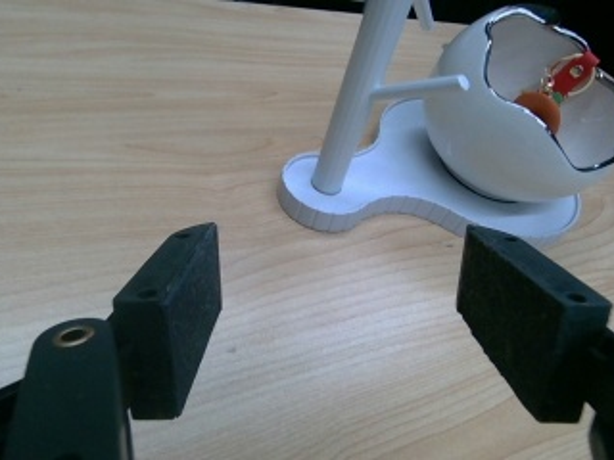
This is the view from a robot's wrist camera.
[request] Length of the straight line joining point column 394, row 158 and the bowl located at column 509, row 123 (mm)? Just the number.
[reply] 87
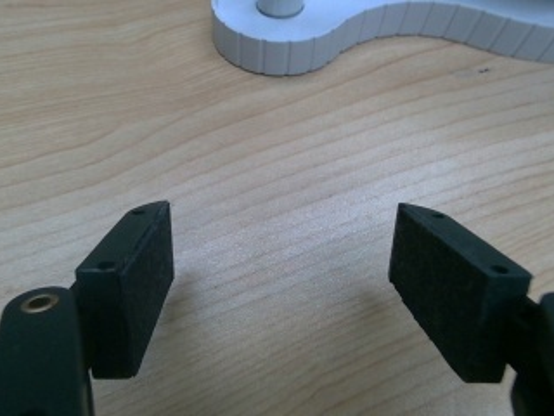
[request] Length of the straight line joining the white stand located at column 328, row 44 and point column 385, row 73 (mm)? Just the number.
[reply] 28
